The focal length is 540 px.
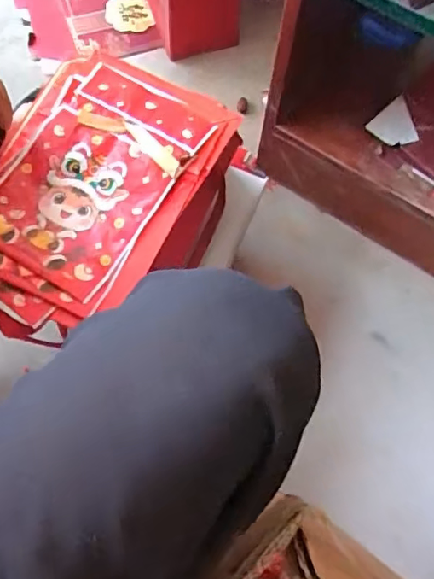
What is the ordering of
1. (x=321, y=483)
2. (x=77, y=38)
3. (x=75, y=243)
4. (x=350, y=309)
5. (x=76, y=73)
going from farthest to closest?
1. (x=77, y=38)
2. (x=350, y=309)
3. (x=321, y=483)
4. (x=76, y=73)
5. (x=75, y=243)

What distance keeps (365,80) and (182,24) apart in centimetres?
37.3

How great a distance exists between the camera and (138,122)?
0.54 m

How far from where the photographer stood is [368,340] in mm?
711

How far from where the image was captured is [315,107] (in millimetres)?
655

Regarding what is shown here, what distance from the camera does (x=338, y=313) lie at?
706 mm

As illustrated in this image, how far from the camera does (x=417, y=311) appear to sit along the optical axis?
0.72 metres

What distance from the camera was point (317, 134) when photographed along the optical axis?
0.67 meters

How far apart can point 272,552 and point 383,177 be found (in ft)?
1.52

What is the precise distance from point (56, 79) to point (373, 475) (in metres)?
0.58

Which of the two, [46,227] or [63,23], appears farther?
[63,23]

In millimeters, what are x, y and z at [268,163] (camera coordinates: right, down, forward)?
(70, -174, 736)

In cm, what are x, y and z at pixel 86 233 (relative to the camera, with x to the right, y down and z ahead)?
(-12.5, -5.4, 51.4)

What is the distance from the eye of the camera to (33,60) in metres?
0.83

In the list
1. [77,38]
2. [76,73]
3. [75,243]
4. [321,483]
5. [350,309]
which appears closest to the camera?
[75,243]

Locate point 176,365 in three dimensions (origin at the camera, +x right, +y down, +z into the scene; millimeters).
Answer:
(-17, 30, 224)

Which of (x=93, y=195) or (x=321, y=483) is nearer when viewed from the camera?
(x=93, y=195)

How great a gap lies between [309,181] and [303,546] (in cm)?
47.5

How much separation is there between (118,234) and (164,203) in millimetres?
53

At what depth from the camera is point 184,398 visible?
0.22 meters

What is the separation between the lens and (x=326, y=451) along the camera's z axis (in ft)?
2.17

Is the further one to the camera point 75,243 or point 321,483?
point 321,483

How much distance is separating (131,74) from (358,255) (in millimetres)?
364
